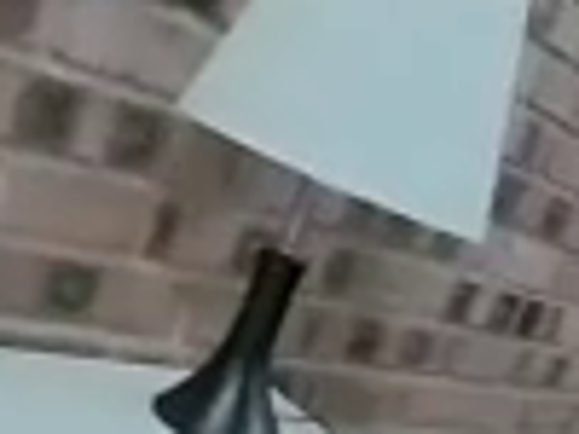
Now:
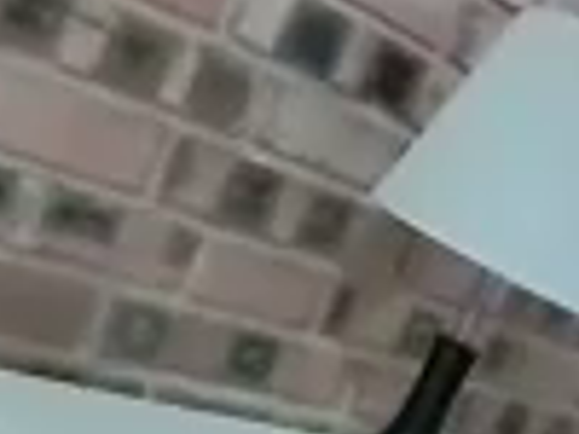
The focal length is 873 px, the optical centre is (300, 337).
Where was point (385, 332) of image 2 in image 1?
[215, 252]
